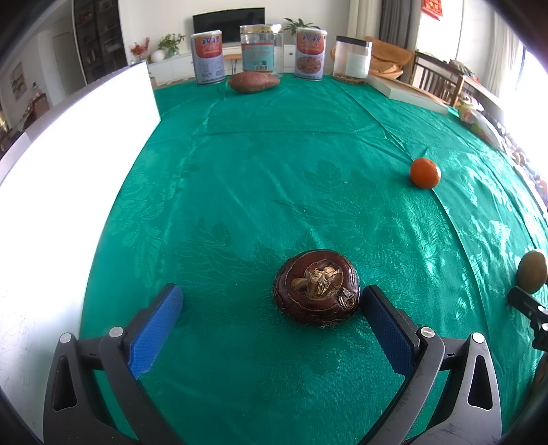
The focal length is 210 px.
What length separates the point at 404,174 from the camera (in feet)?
0.590

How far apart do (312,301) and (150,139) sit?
25.8 cm

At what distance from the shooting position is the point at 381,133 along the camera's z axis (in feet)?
0.750

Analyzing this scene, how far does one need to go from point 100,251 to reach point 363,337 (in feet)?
0.636

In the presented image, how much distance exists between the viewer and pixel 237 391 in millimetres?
82

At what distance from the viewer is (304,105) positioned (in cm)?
26.7

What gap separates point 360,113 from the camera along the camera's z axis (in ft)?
0.866

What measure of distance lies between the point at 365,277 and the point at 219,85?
413 mm

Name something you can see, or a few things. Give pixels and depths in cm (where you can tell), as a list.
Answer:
- mandarin (425,173): 15.5 cm
- white board (69,144)
- reddish sweet potato (253,82): 27.9 cm

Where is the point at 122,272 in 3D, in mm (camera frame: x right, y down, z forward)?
(-103, 32, 118)

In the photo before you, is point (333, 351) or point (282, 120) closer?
point (333, 351)

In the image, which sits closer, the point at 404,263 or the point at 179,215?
the point at 404,263

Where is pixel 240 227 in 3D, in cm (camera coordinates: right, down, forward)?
(-2.1, 0.0, 14.1)

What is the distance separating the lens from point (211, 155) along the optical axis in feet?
0.625

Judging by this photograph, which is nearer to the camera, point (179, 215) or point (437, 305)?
point (437, 305)

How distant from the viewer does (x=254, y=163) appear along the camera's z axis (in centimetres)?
18.2

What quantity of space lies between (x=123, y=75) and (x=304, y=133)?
0.219 metres

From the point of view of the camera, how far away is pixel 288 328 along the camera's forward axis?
4.05 inches
